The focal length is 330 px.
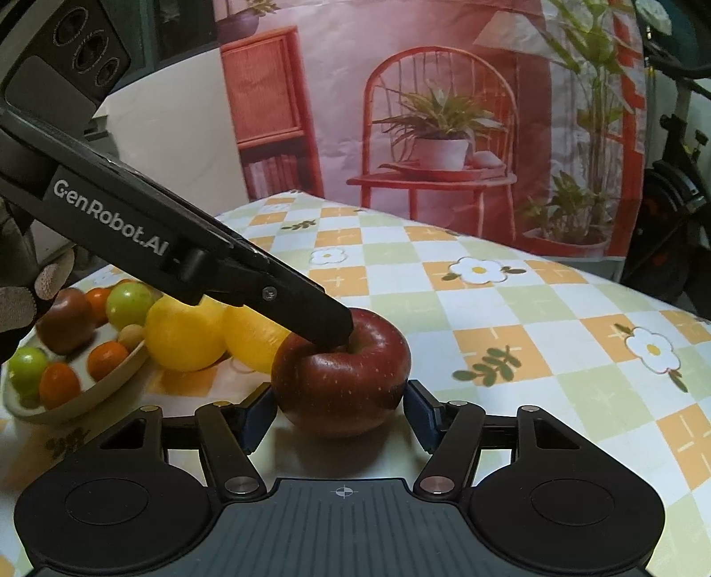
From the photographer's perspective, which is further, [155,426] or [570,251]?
[570,251]

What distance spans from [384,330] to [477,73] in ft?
2.669

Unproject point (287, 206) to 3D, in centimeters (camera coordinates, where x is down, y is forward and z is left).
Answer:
(-17.7, 53.4, 9.0)

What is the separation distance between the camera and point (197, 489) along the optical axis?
53 millimetres

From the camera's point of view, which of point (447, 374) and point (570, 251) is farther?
point (570, 251)

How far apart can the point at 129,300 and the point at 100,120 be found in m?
1.278

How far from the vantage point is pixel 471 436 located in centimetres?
7.4

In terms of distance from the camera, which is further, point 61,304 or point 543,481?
point 61,304

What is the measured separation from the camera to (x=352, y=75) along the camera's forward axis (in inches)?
25.11

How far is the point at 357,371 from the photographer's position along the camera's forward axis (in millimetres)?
119

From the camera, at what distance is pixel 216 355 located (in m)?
0.208

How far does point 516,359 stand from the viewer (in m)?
0.189

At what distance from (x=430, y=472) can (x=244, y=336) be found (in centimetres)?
14.6

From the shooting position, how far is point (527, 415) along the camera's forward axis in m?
0.082

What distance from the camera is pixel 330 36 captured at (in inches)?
22.77

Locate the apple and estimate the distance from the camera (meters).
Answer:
(340, 386), 0.117 meters

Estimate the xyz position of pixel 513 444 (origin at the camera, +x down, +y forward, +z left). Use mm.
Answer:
(40, 84, -52)

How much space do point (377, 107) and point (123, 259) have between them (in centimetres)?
79.4
